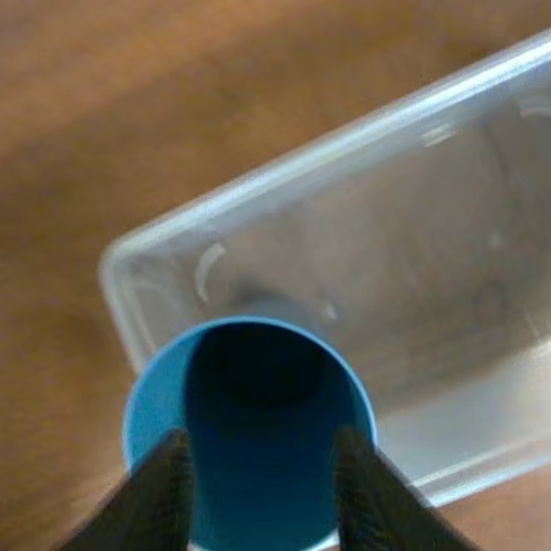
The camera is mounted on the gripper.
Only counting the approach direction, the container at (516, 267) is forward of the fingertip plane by 23 cm.
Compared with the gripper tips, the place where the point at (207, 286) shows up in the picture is higher.
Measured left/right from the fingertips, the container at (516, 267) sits 17 cm to the right.
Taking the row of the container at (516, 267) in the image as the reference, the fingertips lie below it.
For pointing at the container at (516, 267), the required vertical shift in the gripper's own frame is down.
